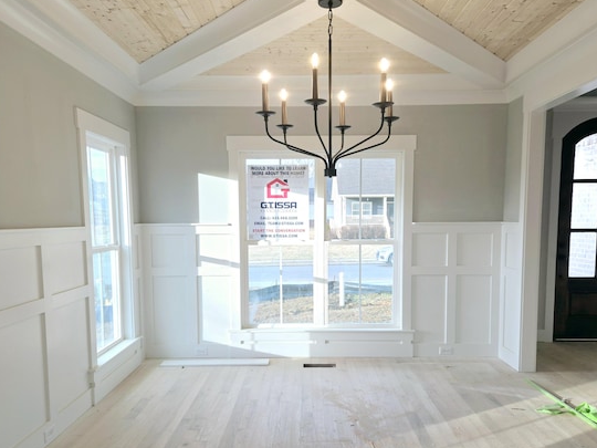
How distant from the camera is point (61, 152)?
262 cm

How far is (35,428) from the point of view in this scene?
227 centimetres

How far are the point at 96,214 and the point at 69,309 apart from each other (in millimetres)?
886

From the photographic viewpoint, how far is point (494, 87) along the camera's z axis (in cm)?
357

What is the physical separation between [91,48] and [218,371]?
2842 mm

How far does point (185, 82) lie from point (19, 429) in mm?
2982

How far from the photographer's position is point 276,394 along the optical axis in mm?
3022

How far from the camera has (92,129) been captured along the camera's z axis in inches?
116

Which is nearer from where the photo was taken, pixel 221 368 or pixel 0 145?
pixel 0 145

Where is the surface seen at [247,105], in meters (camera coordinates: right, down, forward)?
(-0.50, -1.15, 3.72)

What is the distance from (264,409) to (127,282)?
1.76m

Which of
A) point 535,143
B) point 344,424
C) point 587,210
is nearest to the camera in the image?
point 344,424

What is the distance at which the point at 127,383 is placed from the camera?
3.28m

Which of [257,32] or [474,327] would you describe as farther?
[474,327]

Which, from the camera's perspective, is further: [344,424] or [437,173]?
[437,173]

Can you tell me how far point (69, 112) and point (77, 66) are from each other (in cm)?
36

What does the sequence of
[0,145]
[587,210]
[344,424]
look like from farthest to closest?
[587,210], [344,424], [0,145]

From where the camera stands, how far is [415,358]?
3699 millimetres

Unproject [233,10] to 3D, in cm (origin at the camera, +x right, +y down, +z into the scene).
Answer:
(-48, -158, 287)

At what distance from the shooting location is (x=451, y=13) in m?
2.85

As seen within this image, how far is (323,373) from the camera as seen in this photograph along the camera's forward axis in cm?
340

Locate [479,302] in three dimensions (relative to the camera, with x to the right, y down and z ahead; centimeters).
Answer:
(183, 80, 373)

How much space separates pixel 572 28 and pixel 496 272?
2.15 metres
